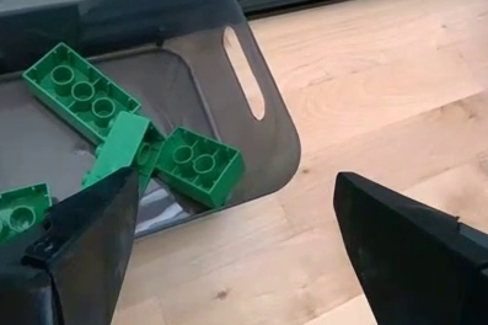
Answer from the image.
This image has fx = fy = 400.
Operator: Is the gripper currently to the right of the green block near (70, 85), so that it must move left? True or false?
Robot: True
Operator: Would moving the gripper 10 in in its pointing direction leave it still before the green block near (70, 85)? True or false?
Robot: False
